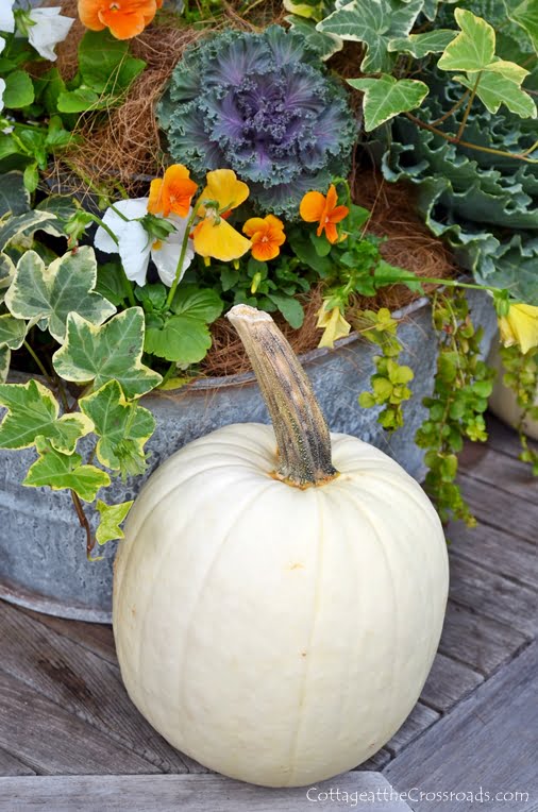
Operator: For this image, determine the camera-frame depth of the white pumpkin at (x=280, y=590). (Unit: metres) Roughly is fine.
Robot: 0.74 meters
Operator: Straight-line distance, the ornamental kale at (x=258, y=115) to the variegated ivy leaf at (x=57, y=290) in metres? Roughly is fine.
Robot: 0.16 meters
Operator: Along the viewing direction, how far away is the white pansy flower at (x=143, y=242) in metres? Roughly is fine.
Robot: 0.82 meters
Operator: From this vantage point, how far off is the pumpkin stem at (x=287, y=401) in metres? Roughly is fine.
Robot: 0.78 meters
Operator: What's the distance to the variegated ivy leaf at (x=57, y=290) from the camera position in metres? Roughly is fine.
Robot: 0.79 meters
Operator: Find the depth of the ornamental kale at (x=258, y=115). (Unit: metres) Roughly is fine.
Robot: 0.83 meters
